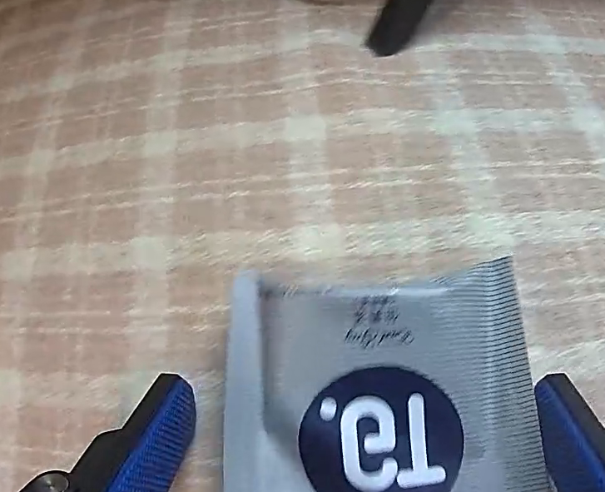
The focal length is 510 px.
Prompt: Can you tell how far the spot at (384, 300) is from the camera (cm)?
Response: 12.0

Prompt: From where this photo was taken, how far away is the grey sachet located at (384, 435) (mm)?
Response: 105

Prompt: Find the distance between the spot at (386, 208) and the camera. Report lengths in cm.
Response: 14.1

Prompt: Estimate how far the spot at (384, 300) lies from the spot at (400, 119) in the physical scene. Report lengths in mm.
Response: 65

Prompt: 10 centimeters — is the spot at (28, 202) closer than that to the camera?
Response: Nope.

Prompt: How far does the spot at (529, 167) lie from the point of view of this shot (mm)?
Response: 143

